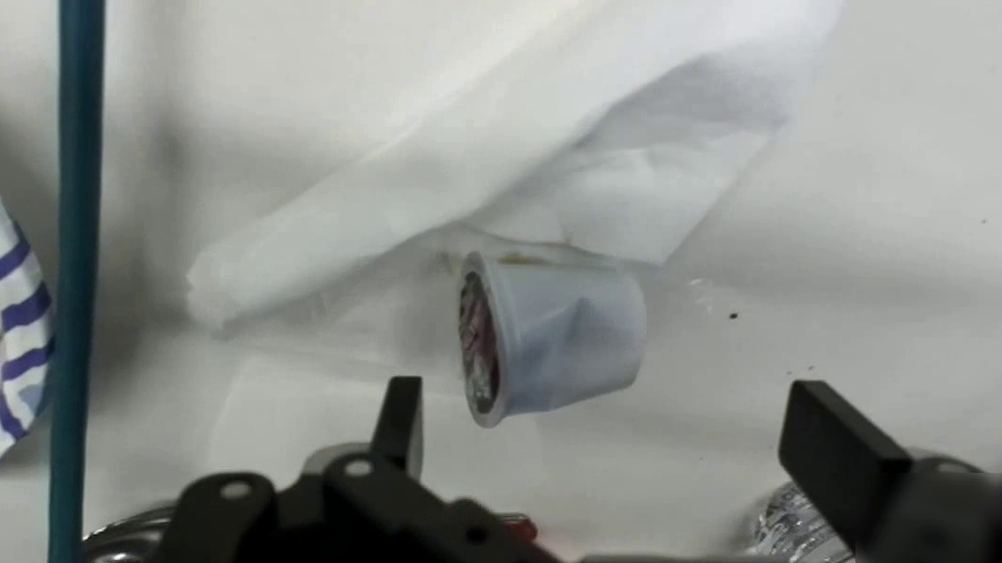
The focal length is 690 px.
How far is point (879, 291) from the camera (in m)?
0.233
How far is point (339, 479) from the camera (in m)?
0.112
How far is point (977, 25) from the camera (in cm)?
18.6
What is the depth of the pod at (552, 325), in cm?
19.1
